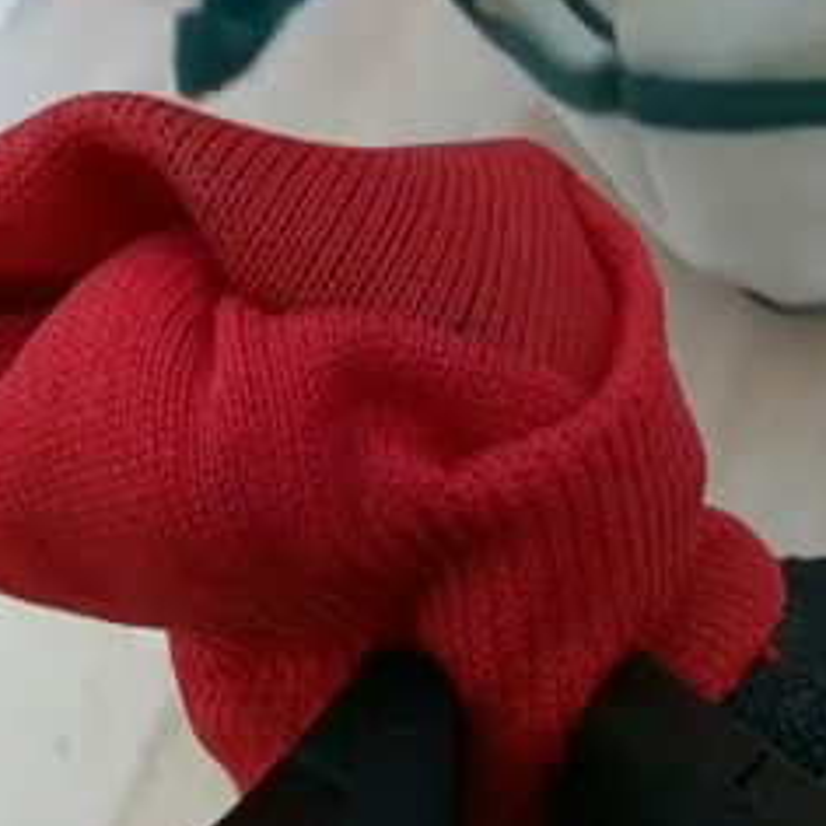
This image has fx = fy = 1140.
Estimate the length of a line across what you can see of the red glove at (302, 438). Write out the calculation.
Real span ≈ 5.1 cm
Endpoints: (161, 628), (522, 142)
Apparent span = √((522 - 161)² + (628 - 142)²) = 605 px
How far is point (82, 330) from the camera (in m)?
0.088
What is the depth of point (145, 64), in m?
0.338
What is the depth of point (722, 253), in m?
0.214
